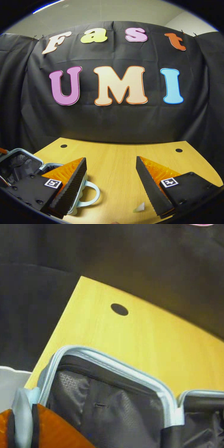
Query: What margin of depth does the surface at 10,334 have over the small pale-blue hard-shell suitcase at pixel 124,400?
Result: about 44.8 cm
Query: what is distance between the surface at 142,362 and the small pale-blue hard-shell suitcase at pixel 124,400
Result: about 17.0 cm
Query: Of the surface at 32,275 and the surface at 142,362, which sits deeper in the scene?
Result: the surface at 32,275
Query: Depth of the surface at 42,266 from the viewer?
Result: about 56.6 cm
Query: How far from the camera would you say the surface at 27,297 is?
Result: about 63.8 cm
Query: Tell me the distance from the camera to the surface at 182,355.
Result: about 54.8 cm
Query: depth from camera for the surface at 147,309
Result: about 64.5 cm
